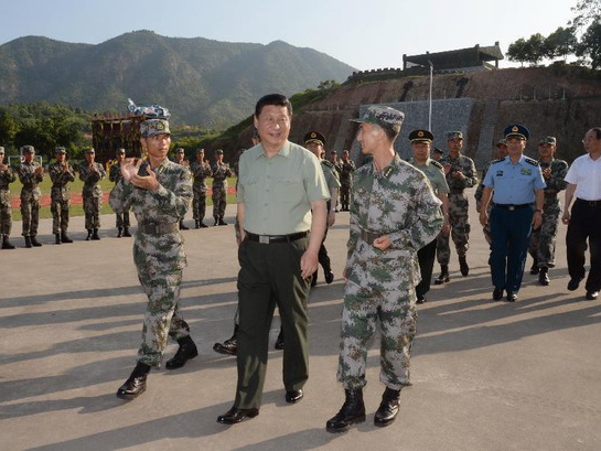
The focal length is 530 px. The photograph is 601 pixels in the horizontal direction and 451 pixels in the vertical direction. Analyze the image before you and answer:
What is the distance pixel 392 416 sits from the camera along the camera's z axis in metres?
3.38

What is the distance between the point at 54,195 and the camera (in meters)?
11.3

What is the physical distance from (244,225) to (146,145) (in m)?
1.08

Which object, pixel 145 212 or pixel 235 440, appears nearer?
pixel 235 440

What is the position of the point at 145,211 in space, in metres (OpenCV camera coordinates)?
(-1.16, -0.11, 3.99)

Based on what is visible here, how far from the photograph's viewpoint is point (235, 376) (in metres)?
4.15

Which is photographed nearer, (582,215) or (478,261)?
(582,215)

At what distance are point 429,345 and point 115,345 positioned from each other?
2.88 metres

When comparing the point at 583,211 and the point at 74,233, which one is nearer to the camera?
the point at 583,211

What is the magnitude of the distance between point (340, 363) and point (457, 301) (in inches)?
136

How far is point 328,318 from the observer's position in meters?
5.77

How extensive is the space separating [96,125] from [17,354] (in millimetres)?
76039

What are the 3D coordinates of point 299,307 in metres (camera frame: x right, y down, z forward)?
(-0.01, 0.54, 3.52)

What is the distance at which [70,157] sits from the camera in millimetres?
68843

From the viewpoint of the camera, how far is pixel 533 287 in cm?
715

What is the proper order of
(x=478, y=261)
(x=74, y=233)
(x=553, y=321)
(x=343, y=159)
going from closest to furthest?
(x=553, y=321) → (x=478, y=261) → (x=74, y=233) → (x=343, y=159)

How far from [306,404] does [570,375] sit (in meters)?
2.13

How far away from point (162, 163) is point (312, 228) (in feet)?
4.59

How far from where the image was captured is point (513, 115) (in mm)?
58407

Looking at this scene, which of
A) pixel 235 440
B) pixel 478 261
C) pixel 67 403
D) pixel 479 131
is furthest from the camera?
pixel 479 131

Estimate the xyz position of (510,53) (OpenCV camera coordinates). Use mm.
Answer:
(29173, -23952, 73862)

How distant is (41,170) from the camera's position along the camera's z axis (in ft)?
35.7

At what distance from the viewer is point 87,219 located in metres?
11.7
